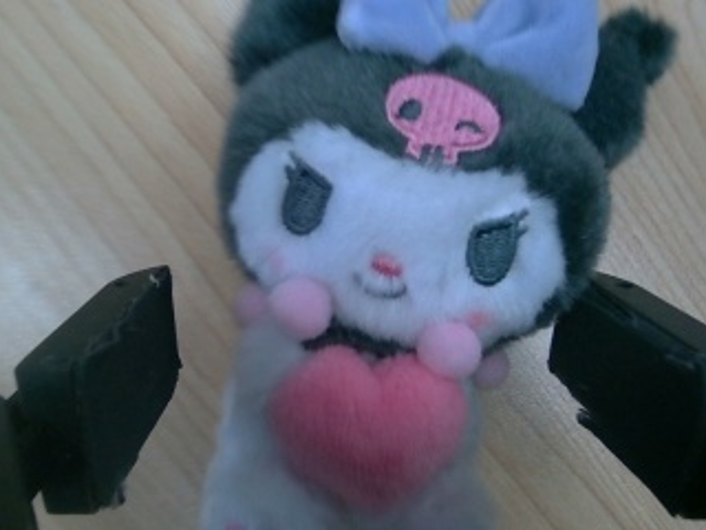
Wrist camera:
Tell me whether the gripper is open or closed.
The gripper is open, with its jaws on either side of the plush toy.

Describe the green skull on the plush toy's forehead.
The skull on the forehead is pink, not green.

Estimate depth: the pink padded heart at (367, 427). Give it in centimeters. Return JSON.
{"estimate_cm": 6.9}

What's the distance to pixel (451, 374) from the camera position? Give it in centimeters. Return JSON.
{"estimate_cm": 7.2}

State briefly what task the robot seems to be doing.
Picking up a plush toy

